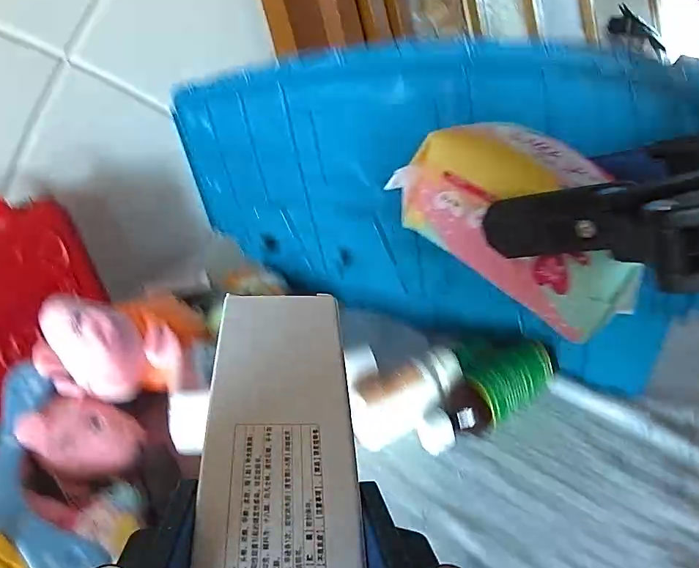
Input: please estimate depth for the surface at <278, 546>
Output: Around 78 millimeters
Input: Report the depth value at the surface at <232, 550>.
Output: Around 76 millimeters
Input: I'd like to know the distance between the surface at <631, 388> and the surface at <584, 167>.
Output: Around 300 millimeters
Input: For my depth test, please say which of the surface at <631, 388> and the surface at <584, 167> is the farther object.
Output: The surface at <631, 388>
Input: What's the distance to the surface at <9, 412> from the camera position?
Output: Around 299 millimeters
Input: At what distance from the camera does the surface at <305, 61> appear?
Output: Around 331 millimeters
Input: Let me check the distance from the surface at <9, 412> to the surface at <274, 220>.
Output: Around 314 millimeters
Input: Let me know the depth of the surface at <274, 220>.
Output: Around 446 millimeters
